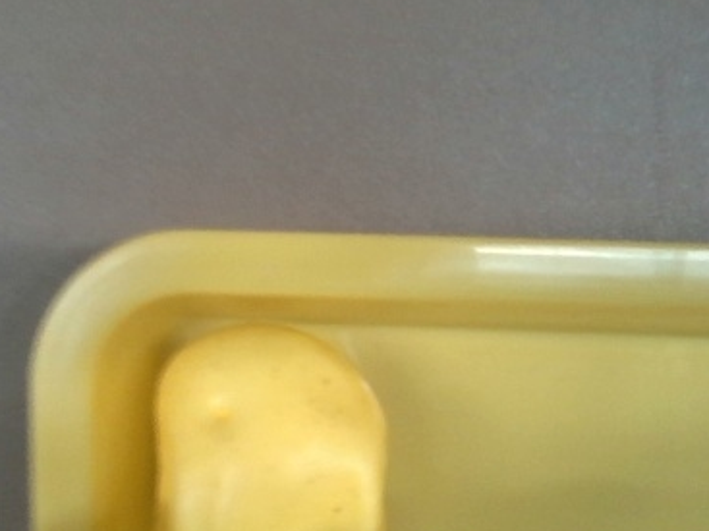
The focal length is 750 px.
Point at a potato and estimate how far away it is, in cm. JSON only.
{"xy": [269, 514], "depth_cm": 17.3}
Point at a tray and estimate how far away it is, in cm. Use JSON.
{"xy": [601, 503], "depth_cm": 20.0}
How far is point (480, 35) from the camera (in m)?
0.193
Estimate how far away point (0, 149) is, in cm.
20.6
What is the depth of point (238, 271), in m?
0.181
